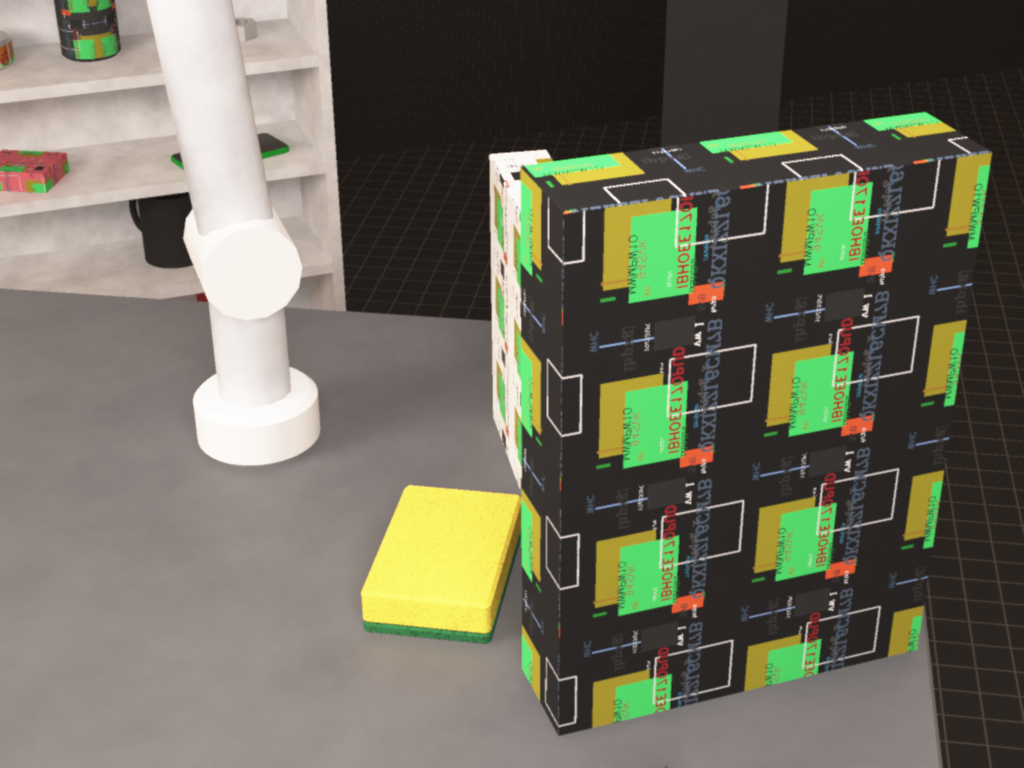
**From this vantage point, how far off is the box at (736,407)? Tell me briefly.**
It's roughly 69.9 centimeters from the lens.

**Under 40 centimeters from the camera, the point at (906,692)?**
no

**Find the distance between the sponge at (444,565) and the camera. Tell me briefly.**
I'd say 83.5 centimeters.

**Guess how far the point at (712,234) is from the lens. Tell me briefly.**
It's roughly 65.3 centimeters from the lens.

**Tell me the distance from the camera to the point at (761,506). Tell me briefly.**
Approximately 73.1 centimeters.

